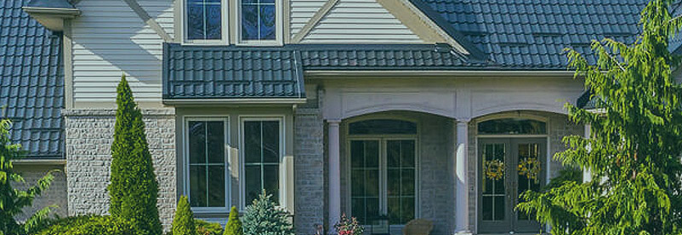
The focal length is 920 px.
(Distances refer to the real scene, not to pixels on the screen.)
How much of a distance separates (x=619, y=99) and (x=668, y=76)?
752 millimetres

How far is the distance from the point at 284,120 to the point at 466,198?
376 cm

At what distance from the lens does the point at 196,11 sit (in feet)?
55.5

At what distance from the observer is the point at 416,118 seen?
1854cm

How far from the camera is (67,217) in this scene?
15856 millimetres

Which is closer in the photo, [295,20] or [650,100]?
[650,100]

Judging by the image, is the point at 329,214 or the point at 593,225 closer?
the point at 593,225

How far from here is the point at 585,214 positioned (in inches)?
514

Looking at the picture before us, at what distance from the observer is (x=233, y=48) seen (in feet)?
55.2

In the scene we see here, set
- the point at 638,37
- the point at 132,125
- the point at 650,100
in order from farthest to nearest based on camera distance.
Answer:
the point at 638,37 > the point at 132,125 > the point at 650,100

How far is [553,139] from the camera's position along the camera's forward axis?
1839 cm

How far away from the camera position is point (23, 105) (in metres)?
17.7

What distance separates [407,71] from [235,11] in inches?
132

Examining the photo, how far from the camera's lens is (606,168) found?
43.2 feet

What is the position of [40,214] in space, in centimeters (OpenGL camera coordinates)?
(-458, -147, -1404)

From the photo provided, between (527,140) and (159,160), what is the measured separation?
7344mm

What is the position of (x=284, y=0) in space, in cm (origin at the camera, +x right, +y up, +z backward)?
(-105, 217, -1700)

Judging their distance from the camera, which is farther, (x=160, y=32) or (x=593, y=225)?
(x=160, y=32)

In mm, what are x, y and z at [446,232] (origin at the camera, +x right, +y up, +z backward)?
(2112, -2273, -18352)

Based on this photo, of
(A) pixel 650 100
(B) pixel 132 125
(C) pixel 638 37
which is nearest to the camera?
(A) pixel 650 100

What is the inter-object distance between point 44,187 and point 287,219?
13.7ft

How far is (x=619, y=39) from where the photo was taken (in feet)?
59.3

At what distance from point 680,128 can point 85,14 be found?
33.9 feet
